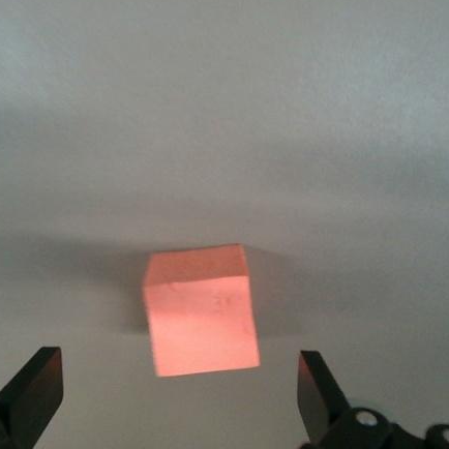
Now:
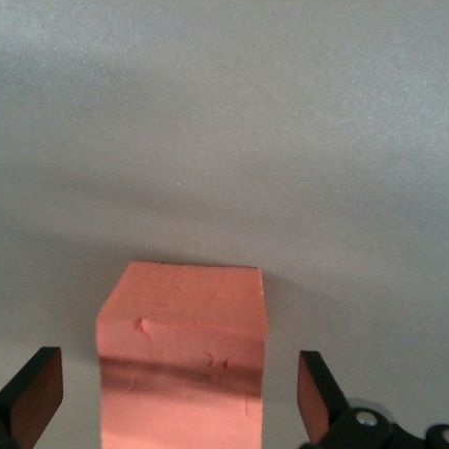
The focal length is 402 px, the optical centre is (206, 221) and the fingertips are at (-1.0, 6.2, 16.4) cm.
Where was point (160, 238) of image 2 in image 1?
[170, 234]
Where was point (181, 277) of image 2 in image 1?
[189, 257]
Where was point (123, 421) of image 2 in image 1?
[168, 349]
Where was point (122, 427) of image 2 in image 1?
[168, 353]
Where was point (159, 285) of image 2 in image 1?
[176, 263]
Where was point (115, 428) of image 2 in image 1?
[164, 354]
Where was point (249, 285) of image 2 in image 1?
[234, 254]
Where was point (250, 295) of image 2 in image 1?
[236, 260]
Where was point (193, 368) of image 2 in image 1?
[207, 307]
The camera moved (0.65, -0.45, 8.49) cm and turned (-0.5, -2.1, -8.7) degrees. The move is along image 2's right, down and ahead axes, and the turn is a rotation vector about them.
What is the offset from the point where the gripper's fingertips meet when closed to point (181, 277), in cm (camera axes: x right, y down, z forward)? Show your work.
Match in image 1: (189, 257)
Lens distortion: small
Without the rotation = (189, 257) rotated by (0.5, 2.1, 8.7) degrees = (199, 252)
Shift in y = 252 - 277 = -25 px
Pixels from centre = 252 - 221 = 31 px
Depth = (focal length * move down - pixels from centre * move ahead) / shift = (402 * (-0.45) - 31 * 8.49) / (-25) = (-180.9 - 263.19) / (-25) = -444.09 / (-25) = 17.8 cm
Right of the camera = (x - centre x) * depth / focal length = (181 - 206) * 17.8 / 402 = -1.1 cm
Down from the camera = (y - centre y) * depth / focal length = (277 - 221) * 17.8 / 402 = 2.5 cm
From the fingertips = (right, down, depth) - fingertips = (-1.1, 2.5, 17.8) - (-1.0, 6.2, 16.4) = (-0.1, -3.7, 1.4) cm
Would the fingertips close on that exact spot? no
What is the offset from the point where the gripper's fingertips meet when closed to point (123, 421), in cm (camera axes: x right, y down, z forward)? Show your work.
Match in image 1: (168, 349)
Lens distortion: small
Without the rotation = (168, 349) rotated by (0.5, 2.1, 8.7) degrees = (164, 339)
Shift in y = 339 - 421 = -82 px
Pixels from centre = 339 - 221 = 118 px
Depth = (focal length * move down - pixels from centre * move ahead) / shift = (402 * (-0.45) - 118 * 8.49) / (-82) = (-180.9 - 1001.82) / (-82) = -1182.72 / (-82) = 14.4 cm
Right of the camera = (x - centre x) * depth / focal length = (123 - 206) * 14.4 / 402 = -3.0 cm
Down from the camera = (y - centre y) * depth / focal length = (421 - 221) * 14.4 / 402 = 7.2 cm
From the fingertips = (right, down, depth) - fingertips = (-3.0, 7.2, 14.4) - (-1.0, 6.2, 16.4) = (-2.0, 1.0, -2.0) cm
Would the fingertips close on that exact spot? yes
